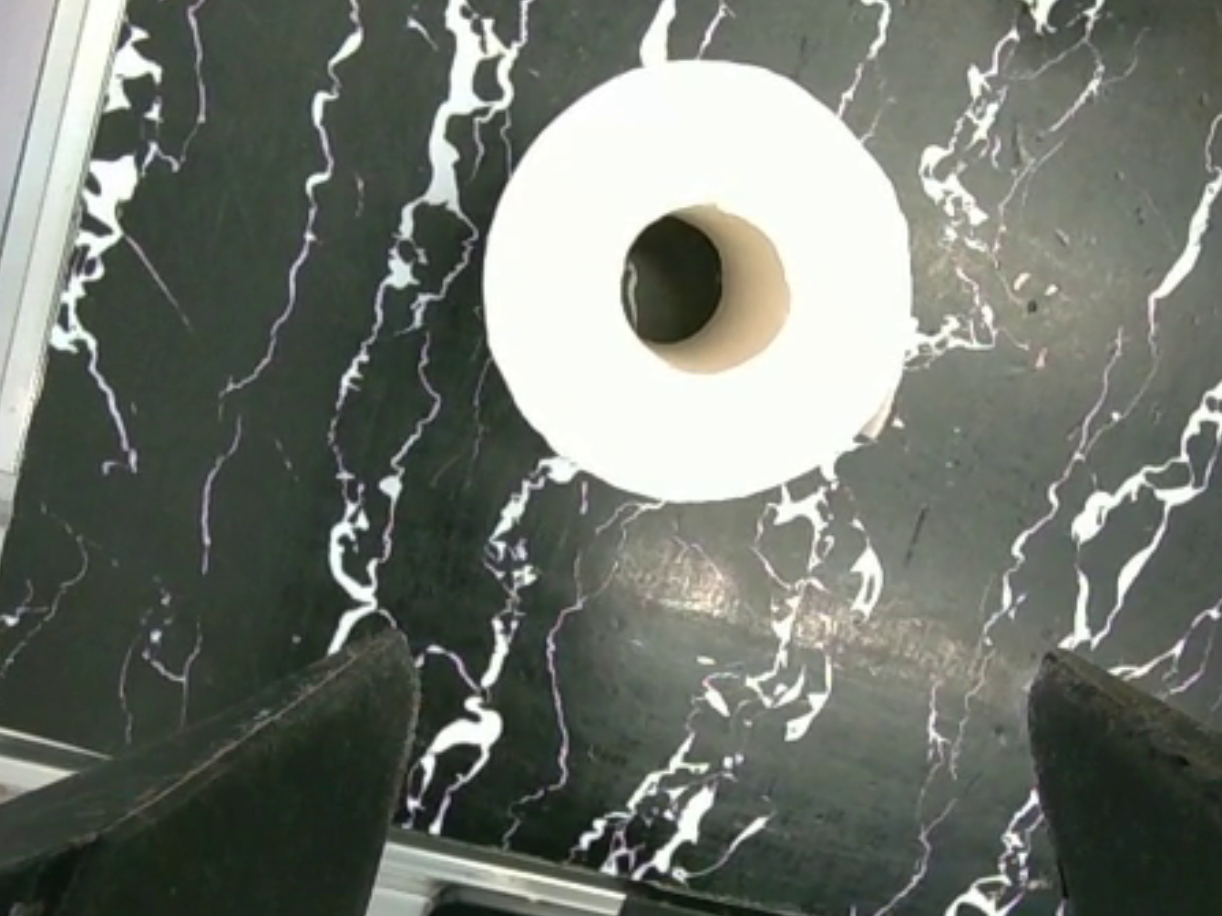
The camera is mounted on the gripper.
Prompt: How much jaw opening does the white paper roll at (720, 146) require? Use a full sentence.
Response: The physical width of the white paper roll at (720, 146) comes out to 10.2 cm.

Prompt: Could you estimate how far the white paper roll at (720, 146) is from the camera? Use a full sentence.
Response: The distance between the camera and the white paper roll at (720, 146) comes out to 24.9 cm.

